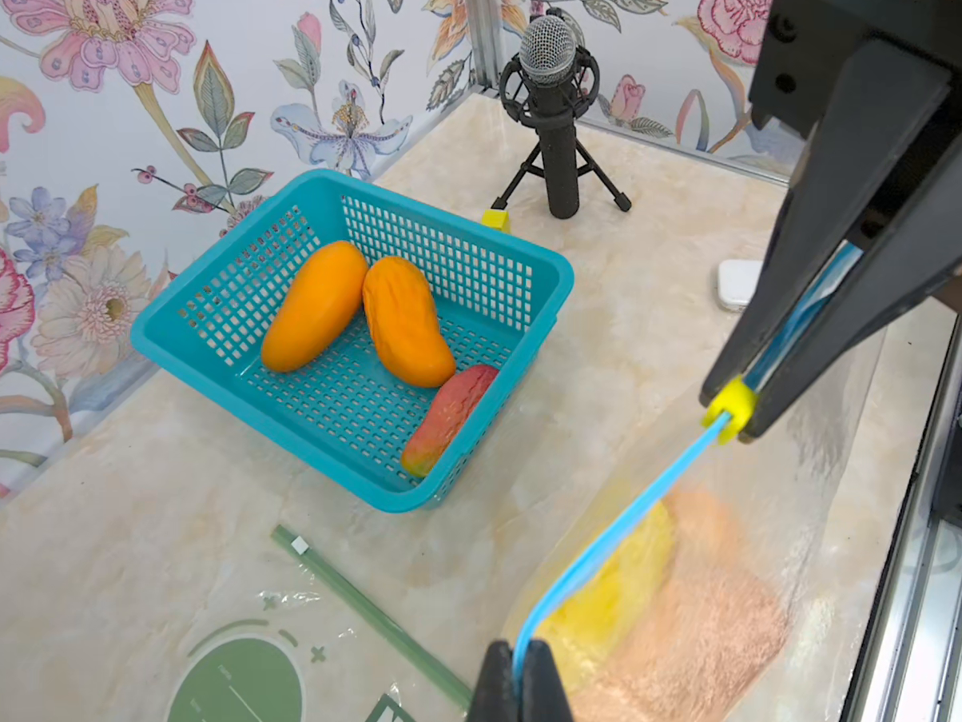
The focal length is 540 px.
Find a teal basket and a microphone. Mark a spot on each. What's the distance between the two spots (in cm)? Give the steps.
Teal basket: pixel (339, 409), depth ~ 53.9 cm
Microphone: pixel (552, 63), depth ~ 48.9 cm
Offset in the image plane ~ 36.5 cm
Depth offset = 53.9 - 48.9 = 5.0 cm
Total distance = sqrt(offset in the image plane**2 + depth offset**2) = sqrt(36.5**2 + 5.0**2) = 36.8 cm
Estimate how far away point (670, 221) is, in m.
0.658
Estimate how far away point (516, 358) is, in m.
0.437
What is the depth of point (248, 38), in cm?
58.4
